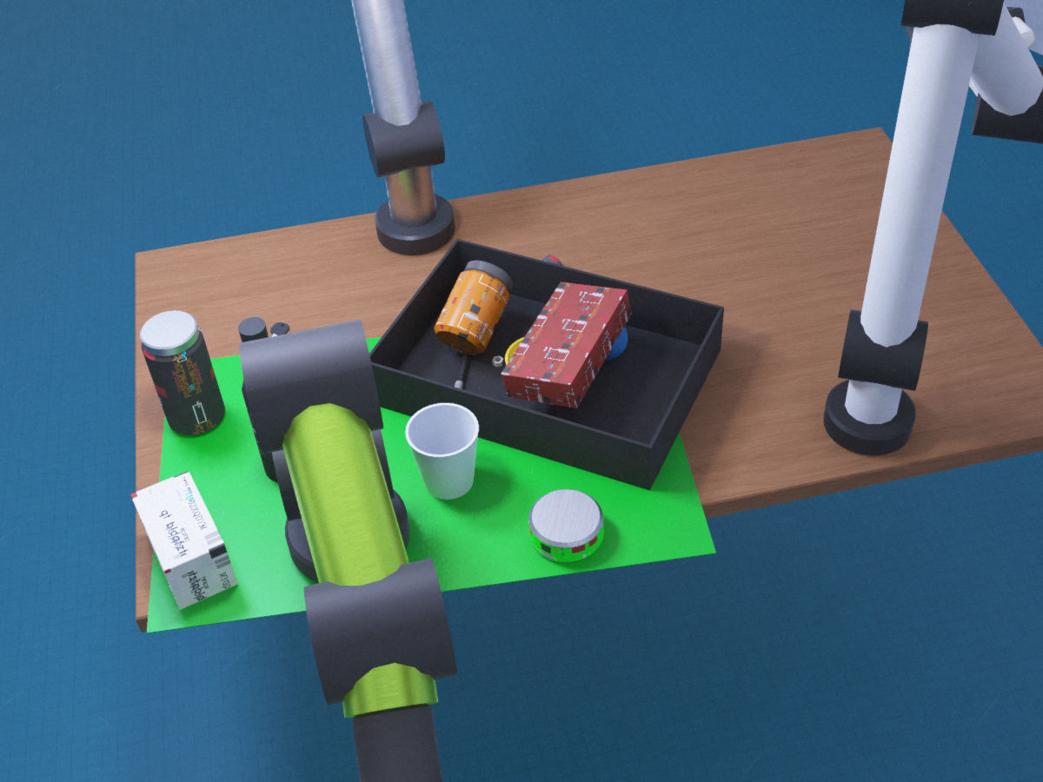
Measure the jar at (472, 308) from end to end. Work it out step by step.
Actual size: about 11.8 cm
Edges: (454, 348), (493, 265)
Size in the image = sqrt((493 - 454)^2 + (348 - 265)^2) = 92 px
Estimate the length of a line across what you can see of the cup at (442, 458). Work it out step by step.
Actual size: about 11.2 cm
Edges: (442, 403), (442, 498)
Size in the image = 498 - 403 = 95 px
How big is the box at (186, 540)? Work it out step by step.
Actual size: about 14.3 cm
Edges: (160, 482), (210, 595)
Size in the image = sqrt((210 - 160)^2 + (595 - 482)^2) = 124 px
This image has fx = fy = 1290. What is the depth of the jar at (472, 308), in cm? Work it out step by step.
Depth = focal length * actual size / size in the image = 1290 * 11.8 / 92 = 165.5 cm
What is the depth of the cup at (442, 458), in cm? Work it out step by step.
Depth = focal length * actual size / size in the image = 1290 * 11.2 / 95 = 152.1 cm
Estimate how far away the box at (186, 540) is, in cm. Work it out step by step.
Depth = focal length * actual size / size in the image = 1290 * 14.3 / 124 = 148.8 cm
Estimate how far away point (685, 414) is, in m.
1.596
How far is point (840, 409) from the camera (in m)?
1.558
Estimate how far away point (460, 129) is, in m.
3.201
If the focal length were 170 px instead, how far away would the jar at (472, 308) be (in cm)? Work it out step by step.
Depth = focal length * actual size / size in the image = 170 * 11.8 / 92 = 21.8 cm
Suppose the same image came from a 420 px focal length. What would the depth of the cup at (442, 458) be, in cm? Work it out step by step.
Depth = focal length * actual size / size in the image = 420 * 11.2 / 95 = 49.5 cm
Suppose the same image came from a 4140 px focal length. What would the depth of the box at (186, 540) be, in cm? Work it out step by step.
Depth = focal length * actual size / size in the image = 4140 * 14.3 / 124 = 477.4 cm
